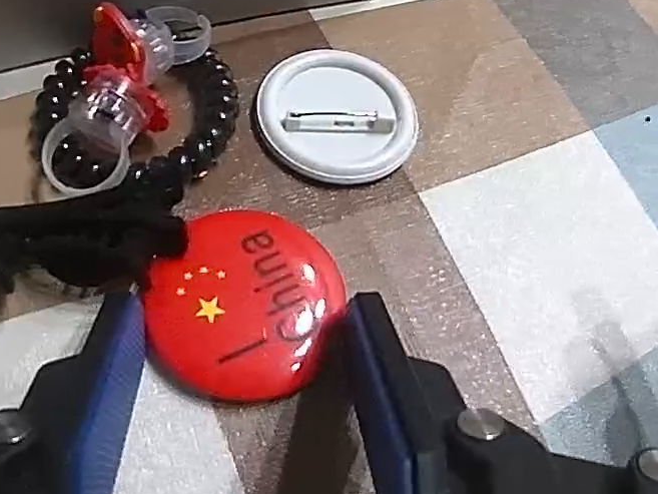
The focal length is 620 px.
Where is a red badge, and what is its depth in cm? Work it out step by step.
Position in the image: (244, 312)
Edge pixels: (198, 396), (280, 215)
Size in pixels = √((280 − 198)² + (396 − 215)²) = 199 px
Actual size ≈ 4.1 cm
Distance from the camera = focal length × actual size ÷ size in pixels = 620 × 4.1 ÷ 199 = 12.8 cm
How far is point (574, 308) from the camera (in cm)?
13.0
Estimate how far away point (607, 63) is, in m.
0.178
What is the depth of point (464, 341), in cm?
12.6
